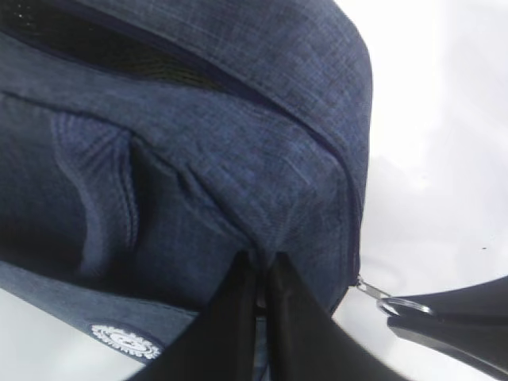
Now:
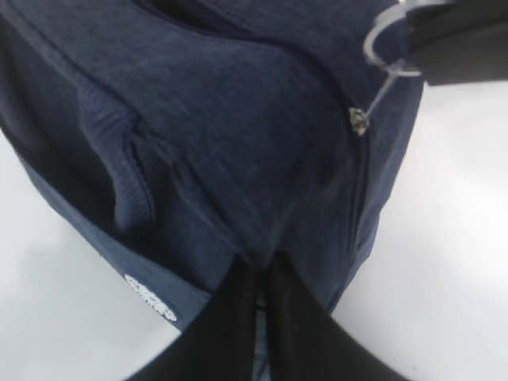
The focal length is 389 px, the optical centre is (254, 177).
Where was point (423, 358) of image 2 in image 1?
out of view
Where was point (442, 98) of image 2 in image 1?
[389, 132]
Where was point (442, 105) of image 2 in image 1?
[389, 141]
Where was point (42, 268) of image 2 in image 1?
out of view
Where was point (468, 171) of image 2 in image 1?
[407, 213]
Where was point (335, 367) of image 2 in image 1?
on the gripper
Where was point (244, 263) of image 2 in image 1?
on the gripper
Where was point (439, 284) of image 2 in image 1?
[366, 334]
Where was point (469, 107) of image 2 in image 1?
[415, 145]
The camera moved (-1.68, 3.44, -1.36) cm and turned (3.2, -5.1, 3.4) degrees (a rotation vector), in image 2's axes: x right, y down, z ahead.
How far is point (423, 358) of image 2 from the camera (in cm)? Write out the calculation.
In image 1: out of view, so can't triangulate
Depth by eye ≈ 20.1 cm
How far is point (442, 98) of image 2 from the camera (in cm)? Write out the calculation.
In image 1: (389, 132)
Lens distortion: small
With the camera's turn undone = (389, 132) rotated by (-3.2, 5.1, -3.4) degrees = (426, 143)
Shift in y = 143 − 98 = 45 px
Pixels from centre = 143 − 177 = -34 px
Depth = (focal length × move down − pixels from centre × move ahead) / shift = (389 × 3.44 − (-34) × (-1.36)) / 45 = (1338.16 − 46.24) / 45 = 1291.92 / 45 = 28.7 cm
